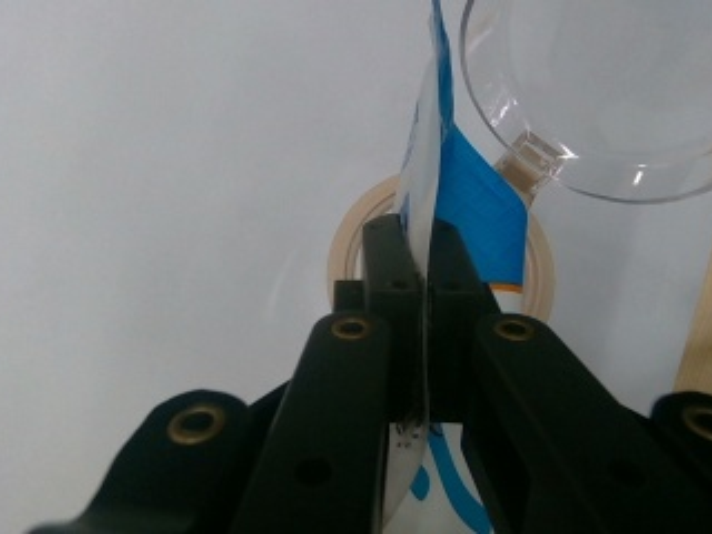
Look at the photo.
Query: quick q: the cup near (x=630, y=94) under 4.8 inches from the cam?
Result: Nope
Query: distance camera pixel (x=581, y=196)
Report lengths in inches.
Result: 10.4 inches
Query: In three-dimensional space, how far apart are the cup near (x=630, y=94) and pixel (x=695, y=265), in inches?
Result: 4.1 inches
